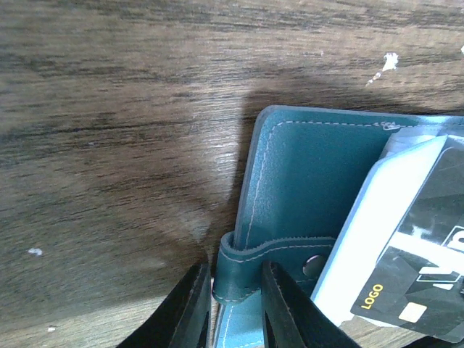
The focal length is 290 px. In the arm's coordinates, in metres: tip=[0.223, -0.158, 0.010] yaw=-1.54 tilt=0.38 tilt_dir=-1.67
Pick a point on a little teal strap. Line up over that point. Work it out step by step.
Little teal strap: pixel (237, 279)
Spot straight below the gripper: (236, 280)
Offset right in the picture ≈ -0.001 m
Offset up in the picture ≈ 0.005 m
Picture right, in the arm's axes = (cos(yaw), sin(yaw)) = (cos(-1.54), sin(-1.54)) = (0.031, -1.000)
Picture up, in the arm's axes = (-sin(yaw), cos(yaw)) = (1.000, 0.031)
Move = offset right * picture right + offset up * picture up = -0.001 * (0.031, -1.000) + 0.005 * (1.000, 0.031) = (0.005, 0.001) m
Goal = tip + move = (0.223, -0.158) + (0.005, 0.001) = (0.228, -0.157) m
Length of the move = sqrt(0.005^2 + 0.001^2) = 0.005 m
Lined up to begin with (within 0.02 m)? 0.005 < 0.02, so yes
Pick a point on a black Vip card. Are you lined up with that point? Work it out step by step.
Black Vip card: pixel (413, 293)
Spot straight below the gripper: (236, 280)
Offset right in the picture ≈ 0.067 m
Offset up in the picture ≈ -0.017 m
Picture right, in the arm's axes = (cos(yaw), sin(yaw)) = (cos(-1.54), sin(-1.54)) = (0.031, -1.000)
Picture up, in the arm's axes = (-sin(yaw), cos(yaw)) = (1.000, 0.031)
Move = offset right * picture right + offset up * picture up = 0.067 * (0.031, -1.000) + (-0.017) * (1.000, 0.031) = (-0.015, -0.068) m
Goal = tip + move = (0.223, -0.158) + (-0.015, -0.068) = (0.208, -0.226) m
Length of the move = sqrt((-0.015)^2 + (-0.068)^2) = 0.070 m
Lined up (within 0.02 m)? 0.070 >= 0.02, so no
